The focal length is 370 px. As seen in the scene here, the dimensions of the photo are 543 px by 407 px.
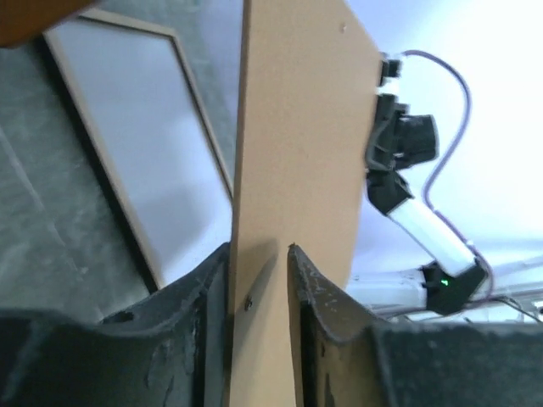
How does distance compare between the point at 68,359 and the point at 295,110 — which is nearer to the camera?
the point at 68,359

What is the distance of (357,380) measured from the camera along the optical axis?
0.040 metres

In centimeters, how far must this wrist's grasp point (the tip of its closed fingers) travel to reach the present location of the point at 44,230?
31.1

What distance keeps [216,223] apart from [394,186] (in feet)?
1.090

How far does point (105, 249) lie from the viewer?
43.4 cm

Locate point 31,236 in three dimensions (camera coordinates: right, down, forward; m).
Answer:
(-0.231, 0.031, 0.352)

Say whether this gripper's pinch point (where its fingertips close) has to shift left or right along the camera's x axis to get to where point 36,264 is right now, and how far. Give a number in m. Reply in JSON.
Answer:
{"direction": "left", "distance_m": 0.220}

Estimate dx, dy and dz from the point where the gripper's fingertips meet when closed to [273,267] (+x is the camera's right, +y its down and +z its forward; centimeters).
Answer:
(0.5, 1.0, 1.3)

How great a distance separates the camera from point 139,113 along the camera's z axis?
0.565 meters

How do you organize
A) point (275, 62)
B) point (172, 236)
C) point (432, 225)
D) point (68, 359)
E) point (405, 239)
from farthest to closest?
point (405, 239) → point (432, 225) → point (172, 236) → point (275, 62) → point (68, 359)

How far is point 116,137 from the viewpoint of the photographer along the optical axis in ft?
1.647

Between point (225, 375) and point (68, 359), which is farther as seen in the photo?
point (225, 375)

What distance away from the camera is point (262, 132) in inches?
5.43

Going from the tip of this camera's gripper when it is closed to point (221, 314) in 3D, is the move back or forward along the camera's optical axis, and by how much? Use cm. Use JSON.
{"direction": "back", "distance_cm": 4.2}

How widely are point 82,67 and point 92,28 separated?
0.077 m

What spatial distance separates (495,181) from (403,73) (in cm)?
35.1

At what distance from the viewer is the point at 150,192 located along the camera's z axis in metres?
0.540

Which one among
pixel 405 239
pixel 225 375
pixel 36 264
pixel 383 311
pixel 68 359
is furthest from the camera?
pixel 405 239

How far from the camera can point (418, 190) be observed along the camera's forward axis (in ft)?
3.066

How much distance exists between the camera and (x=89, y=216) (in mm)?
425

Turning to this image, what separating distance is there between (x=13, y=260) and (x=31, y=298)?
3.9cm

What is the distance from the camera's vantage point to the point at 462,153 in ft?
2.895

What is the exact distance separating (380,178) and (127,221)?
1.222ft

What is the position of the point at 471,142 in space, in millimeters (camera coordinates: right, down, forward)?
(480, -148, 869)

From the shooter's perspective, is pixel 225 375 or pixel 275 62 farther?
pixel 275 62

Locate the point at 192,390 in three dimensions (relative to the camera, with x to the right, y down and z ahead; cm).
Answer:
(-1.6, 3.8, 7.4)

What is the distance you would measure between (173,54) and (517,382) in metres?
0.773
